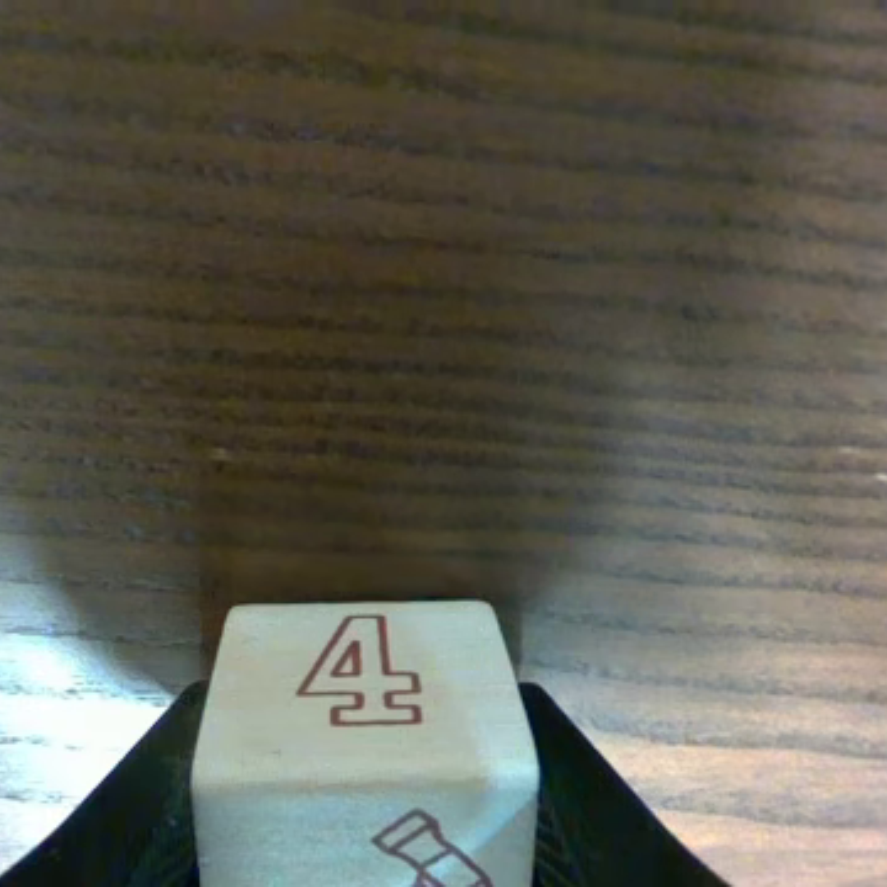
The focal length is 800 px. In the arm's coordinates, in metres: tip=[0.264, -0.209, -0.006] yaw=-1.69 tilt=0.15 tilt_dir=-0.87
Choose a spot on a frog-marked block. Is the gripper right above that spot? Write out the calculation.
Frog-marked block: pixel (365, 760)
Where the gripper would land: (351, 692)
Offset right in the picture ≈ -0.002 m
Offset up in the picture ≈ 0.014 m, ignoring height (the point only appears below the landing spot because of the viewpoint)
Picture right, in the arm's axes = (cos(yaw), sin(yaw)) = (cos(-1.69), sin(-1.69)) = (-0.119, -0.993)
Picture up, in the arm's axes = (-sin(yaw), cos(yaw)) = (0.993, -0.119)
Move = offset right · picture right + offset up · picture up = -0.002 · (-0.119, -0.993) + 0.014 · (0.993, -0.119) = (0.014, 0.000) m
Goal = tip + move = (0.264, -0.209) + (0.014, 0.000) = (0.278, -0.209) m
Distance to move = √(0.014² + 0.000²) = 0.014 m
Lined up (within 0.02 m)? 0.014 < 0.02, so yes
